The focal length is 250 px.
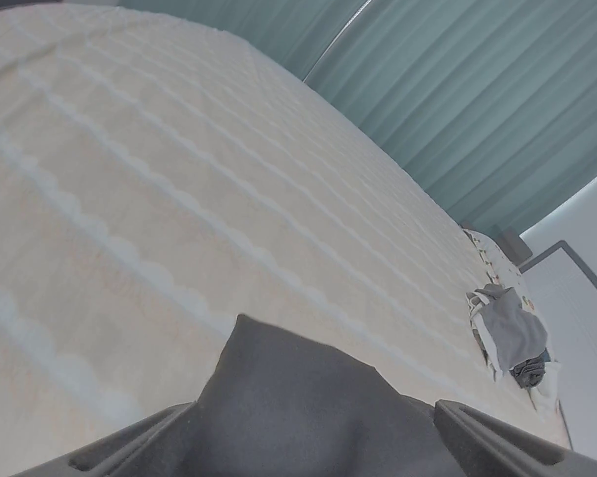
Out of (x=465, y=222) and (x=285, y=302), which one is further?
(x=465, y=222)

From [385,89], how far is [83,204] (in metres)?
1.573

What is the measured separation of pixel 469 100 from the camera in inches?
47.12

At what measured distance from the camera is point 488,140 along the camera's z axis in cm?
125.9

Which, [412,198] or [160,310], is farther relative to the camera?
[412,198]

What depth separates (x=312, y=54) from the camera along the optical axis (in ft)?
4.401

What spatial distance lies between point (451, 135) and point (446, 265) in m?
1.139

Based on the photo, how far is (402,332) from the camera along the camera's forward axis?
275 millimetres

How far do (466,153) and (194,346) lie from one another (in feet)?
5.622

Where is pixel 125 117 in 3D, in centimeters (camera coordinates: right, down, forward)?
(-18.6, -13.6, 23.9)

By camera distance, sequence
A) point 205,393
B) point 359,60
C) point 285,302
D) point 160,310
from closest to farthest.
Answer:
point 205,393, point 160,310, point 285,302, point 359,60

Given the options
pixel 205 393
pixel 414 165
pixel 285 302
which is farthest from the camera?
pixel 414 165

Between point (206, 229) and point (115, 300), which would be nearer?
point (115, 300)

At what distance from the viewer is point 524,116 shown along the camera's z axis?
3.641ft

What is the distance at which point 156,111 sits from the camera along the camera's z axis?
11.01 inches

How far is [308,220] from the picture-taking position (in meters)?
0.312

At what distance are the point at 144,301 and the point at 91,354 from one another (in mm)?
45

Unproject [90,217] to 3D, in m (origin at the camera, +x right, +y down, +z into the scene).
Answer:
(-0.145, -0.020, 0.152)

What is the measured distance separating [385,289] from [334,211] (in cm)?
13.4

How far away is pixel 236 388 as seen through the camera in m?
0.119

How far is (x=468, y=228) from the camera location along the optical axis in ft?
4.858

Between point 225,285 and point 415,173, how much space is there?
160.3 cm

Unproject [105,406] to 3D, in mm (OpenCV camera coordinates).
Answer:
(-96, 76, 89)
